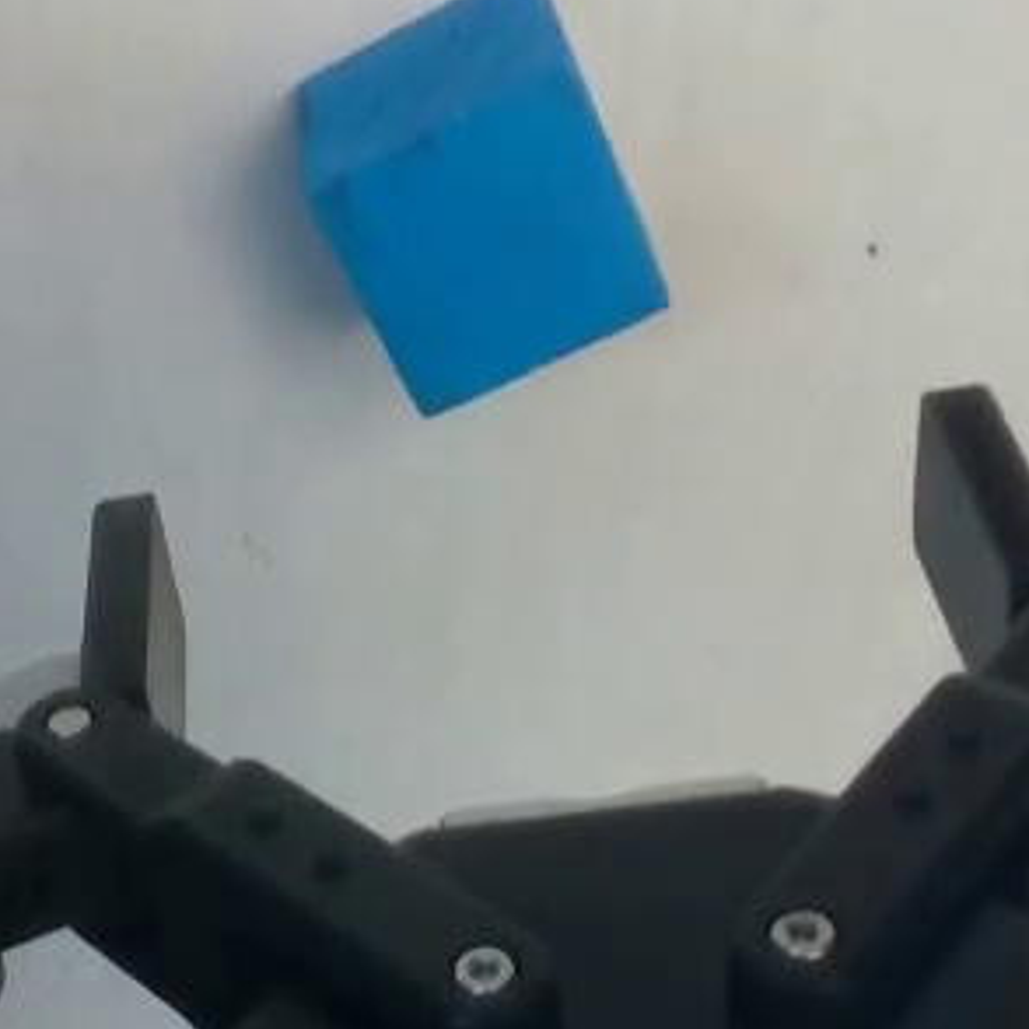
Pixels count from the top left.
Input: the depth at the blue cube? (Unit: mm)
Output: 359 millimeters
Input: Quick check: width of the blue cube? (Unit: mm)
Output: 49 millimeters
